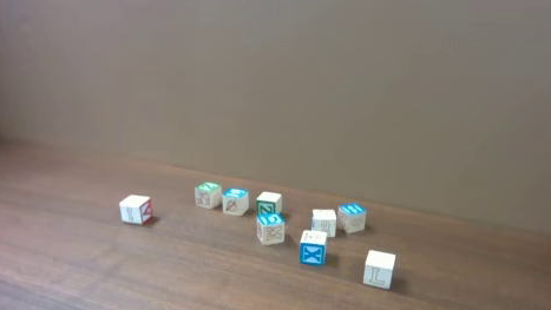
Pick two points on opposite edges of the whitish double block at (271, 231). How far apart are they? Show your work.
Physical size ≈ 4.0 cm
Edge pixels: (271, 213), (271, 244)
Size in pixels = 244 − 213 = 31 px
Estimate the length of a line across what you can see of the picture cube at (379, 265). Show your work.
Physical size ≈ 3.8 cm
Edge pixels: (375, 285), (382, 252)
Size in pixels = √((382 − 375)² + (285 − 252)²) = 34 px
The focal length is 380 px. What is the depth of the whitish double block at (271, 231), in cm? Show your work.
Distance = focal length × physical size / size in pixels = 380 × 4.0 / 31 = 49.0 cm
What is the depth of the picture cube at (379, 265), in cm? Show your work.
Distance = focal length × physical size / size in pixels = 380 × 3.8 / 34 = 42.5 cm
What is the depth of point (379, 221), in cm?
57.9
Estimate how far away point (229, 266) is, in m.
0.45
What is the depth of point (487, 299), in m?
0.42
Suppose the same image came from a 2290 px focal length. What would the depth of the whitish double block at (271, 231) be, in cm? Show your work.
Distance = focal length × physical size / size in pixels = 2290 × 4.0 / 31 = 295.5 cm
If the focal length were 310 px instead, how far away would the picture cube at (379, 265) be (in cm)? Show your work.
Distance = focal length × physical size / size in pixels = 310 × 3.8 / 34 = 34.6 cm
